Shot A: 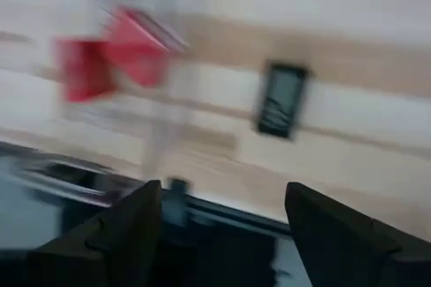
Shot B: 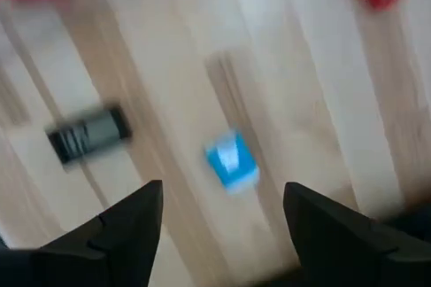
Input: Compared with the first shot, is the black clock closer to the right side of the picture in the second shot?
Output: No
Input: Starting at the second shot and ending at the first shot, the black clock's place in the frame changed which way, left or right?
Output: Right
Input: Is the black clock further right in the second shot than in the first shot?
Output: No
